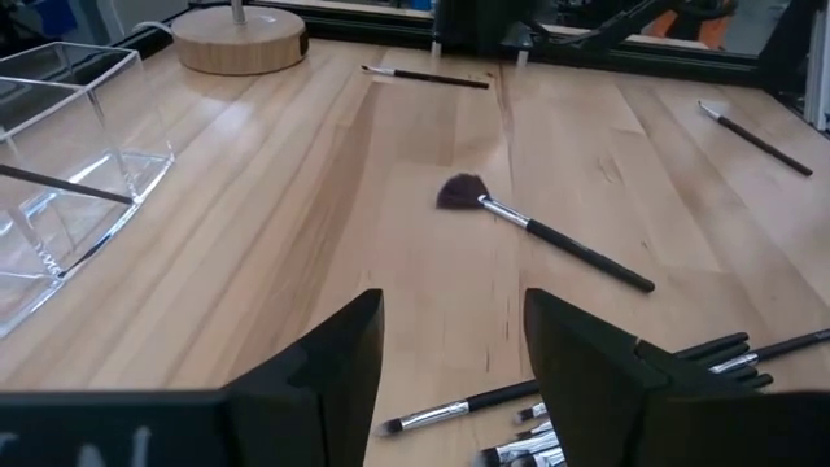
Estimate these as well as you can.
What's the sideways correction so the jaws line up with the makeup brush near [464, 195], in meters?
right 0.022 meters

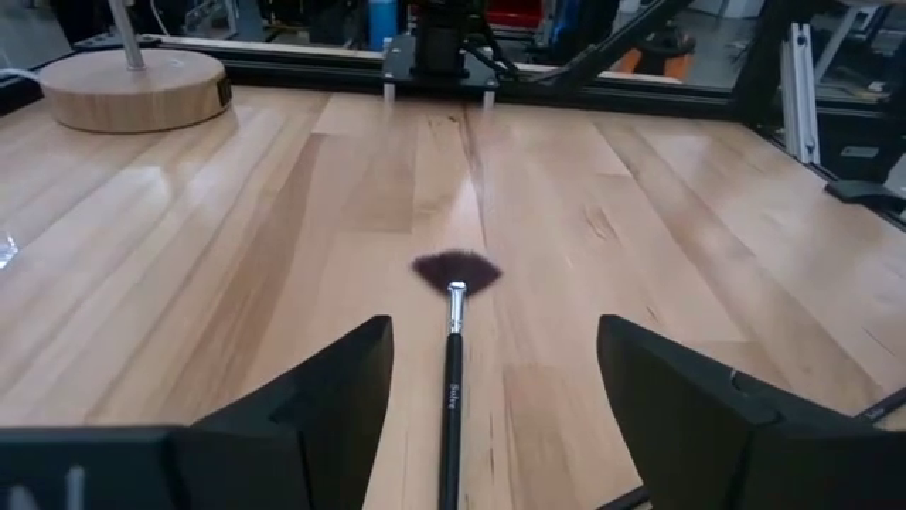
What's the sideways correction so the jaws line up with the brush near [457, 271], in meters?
left 0.010 meters

